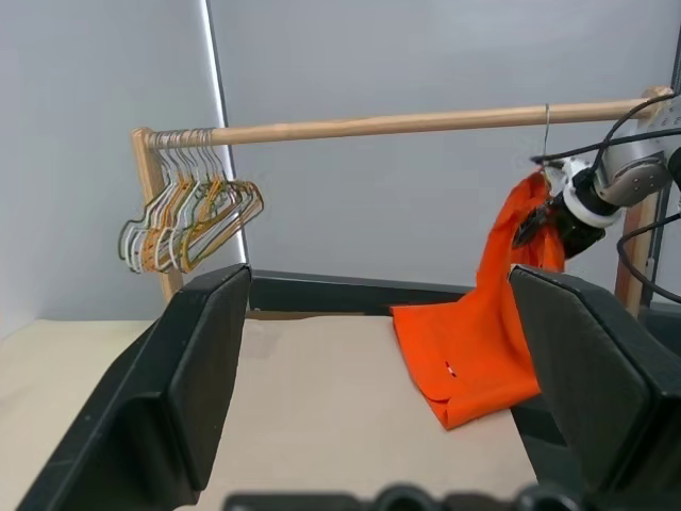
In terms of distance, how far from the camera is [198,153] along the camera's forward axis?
685 millimetres

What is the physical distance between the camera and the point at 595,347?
0.07 metres

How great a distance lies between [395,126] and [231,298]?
553 mm

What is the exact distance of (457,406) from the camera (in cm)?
45.8

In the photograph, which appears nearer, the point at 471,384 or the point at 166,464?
the point at 166,464

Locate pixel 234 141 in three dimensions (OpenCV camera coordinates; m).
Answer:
(-0.162, -0.175, 0.656)

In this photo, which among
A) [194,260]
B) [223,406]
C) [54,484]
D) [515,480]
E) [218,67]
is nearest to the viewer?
[54,484]

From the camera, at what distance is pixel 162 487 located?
67 millimetres

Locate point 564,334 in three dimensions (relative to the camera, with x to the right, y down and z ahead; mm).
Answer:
(44, 16, 81)

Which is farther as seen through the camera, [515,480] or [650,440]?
[515,480]

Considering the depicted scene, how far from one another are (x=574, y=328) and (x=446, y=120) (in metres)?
0.53

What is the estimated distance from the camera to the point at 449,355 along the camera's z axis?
560 millimetres

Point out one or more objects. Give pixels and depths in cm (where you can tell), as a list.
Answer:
- rod [404, 125]: 59.0 cm
- hanger [546, 134]
- shorts [475, 334]: 58.4 cm

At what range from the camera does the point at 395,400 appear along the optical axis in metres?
0.50

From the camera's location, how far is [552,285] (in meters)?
0.09

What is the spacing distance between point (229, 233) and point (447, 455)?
51.0 cm

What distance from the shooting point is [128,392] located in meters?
0.06

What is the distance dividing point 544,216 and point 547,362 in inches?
17.08
